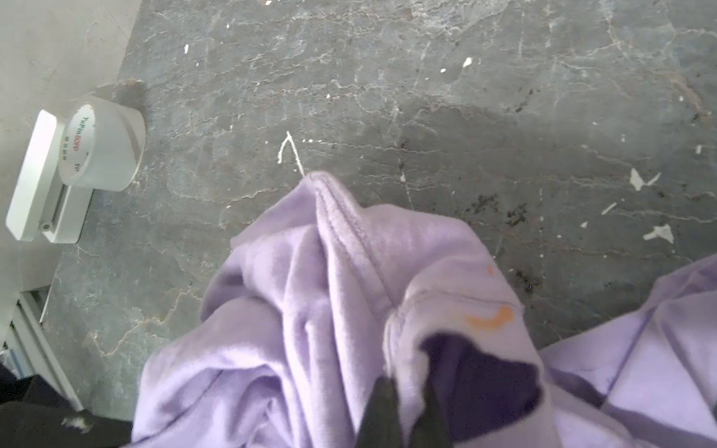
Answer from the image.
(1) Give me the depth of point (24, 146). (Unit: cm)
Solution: about 55.2 cm
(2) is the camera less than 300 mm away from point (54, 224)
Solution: no
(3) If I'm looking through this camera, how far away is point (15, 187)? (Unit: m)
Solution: about 0.565 m
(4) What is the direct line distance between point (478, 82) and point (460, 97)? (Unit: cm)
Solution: about 1.3 cm
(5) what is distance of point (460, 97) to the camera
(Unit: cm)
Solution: about 21.4 cm
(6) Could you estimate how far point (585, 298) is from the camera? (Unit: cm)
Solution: about 17.0 cm
